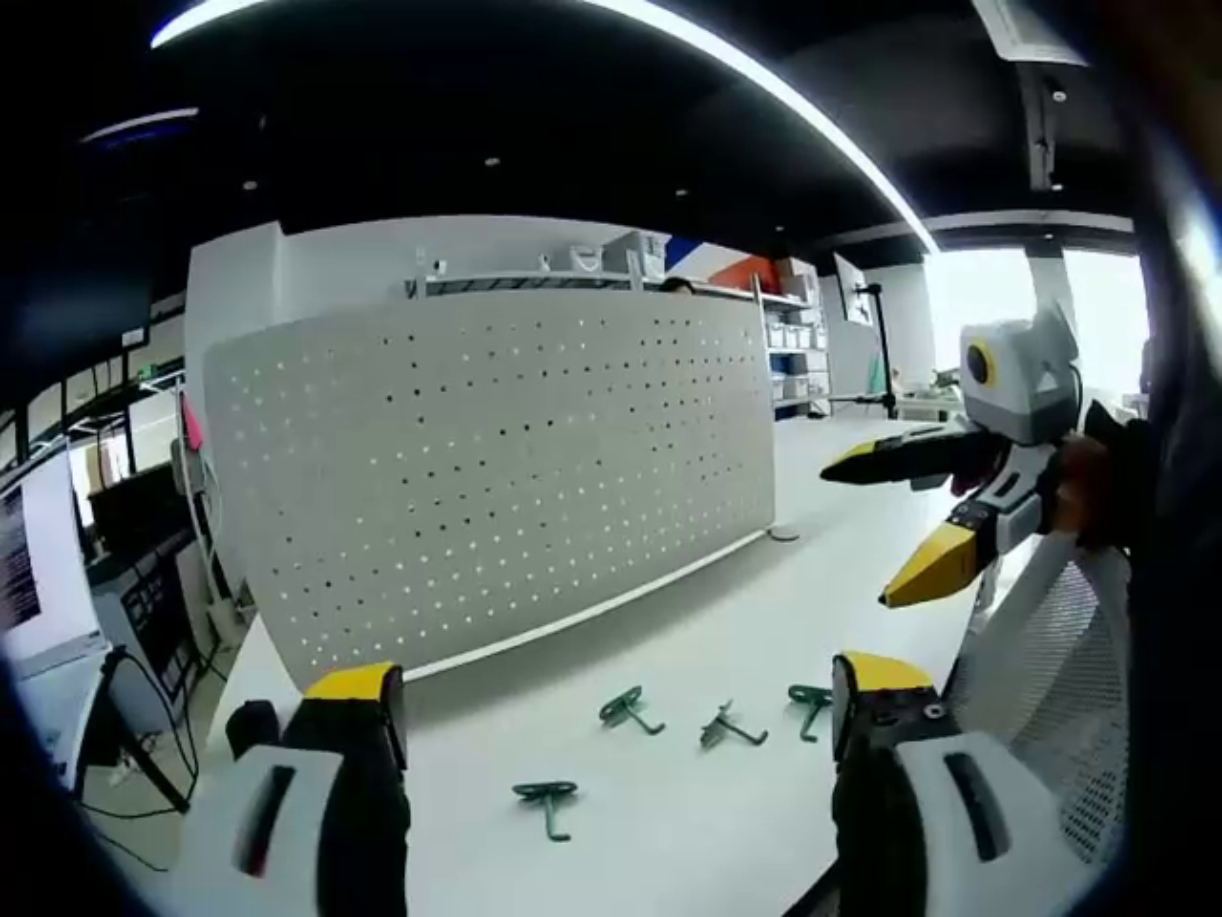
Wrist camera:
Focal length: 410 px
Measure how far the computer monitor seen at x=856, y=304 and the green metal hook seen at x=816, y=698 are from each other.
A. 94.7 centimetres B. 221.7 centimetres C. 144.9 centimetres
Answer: B.
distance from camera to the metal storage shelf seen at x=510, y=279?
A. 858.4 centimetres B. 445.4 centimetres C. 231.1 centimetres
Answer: C.
